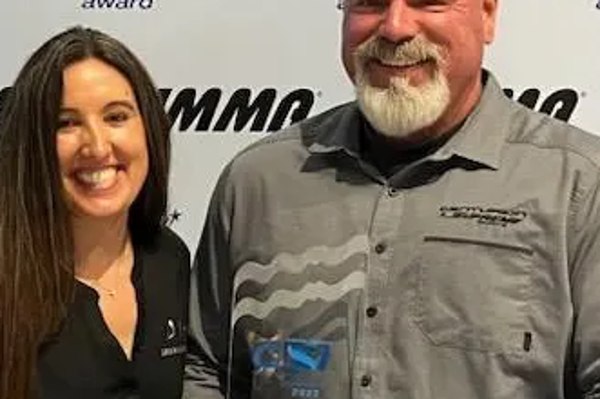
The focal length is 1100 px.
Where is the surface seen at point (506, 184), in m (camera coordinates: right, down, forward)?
(0.25, -0.02, 1.36)

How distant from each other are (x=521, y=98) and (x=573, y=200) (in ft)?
2.00

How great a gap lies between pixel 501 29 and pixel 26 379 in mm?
1045

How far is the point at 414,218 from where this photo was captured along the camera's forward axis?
4.48 feet

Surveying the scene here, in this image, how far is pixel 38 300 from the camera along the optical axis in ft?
4.34

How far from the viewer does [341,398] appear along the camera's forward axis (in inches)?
52.5

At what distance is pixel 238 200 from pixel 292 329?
0.22 meters

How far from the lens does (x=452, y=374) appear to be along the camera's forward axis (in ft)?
4.36

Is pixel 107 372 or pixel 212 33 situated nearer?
pixel 107 372

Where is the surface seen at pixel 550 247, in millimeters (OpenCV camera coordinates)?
(292, 57, 1325)

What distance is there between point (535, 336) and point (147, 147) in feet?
1.76

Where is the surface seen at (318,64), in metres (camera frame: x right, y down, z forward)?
(0.03, -0.23, 1.91)

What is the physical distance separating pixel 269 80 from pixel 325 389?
2.35 ft

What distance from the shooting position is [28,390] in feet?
4.27

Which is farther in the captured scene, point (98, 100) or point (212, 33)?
point (212, 33)

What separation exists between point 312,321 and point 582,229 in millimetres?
336

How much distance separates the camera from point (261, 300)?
1.39 meters

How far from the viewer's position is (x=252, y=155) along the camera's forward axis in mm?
1523

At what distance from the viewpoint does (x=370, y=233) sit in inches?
54.1

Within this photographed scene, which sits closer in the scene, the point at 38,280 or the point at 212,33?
the point at 38,280

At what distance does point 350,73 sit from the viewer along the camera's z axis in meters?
1.41
